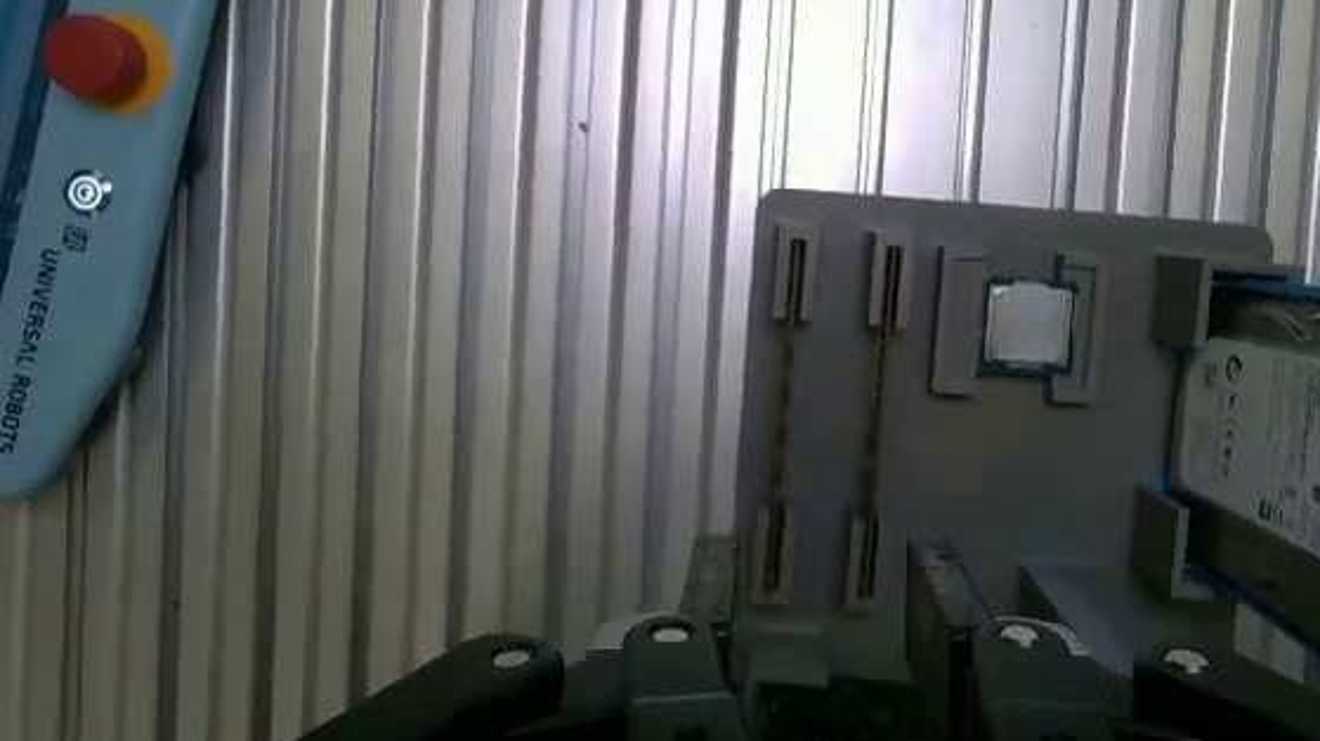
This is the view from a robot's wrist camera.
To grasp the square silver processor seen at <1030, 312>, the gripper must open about 3.2 cm.
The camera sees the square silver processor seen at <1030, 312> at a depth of 35.7 cm.
